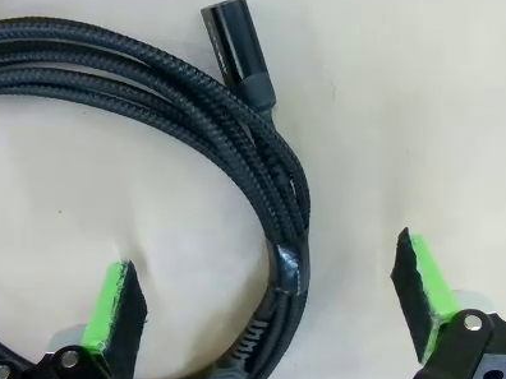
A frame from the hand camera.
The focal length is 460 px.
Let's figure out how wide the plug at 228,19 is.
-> 12 mm
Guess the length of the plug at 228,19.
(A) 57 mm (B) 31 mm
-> (B)
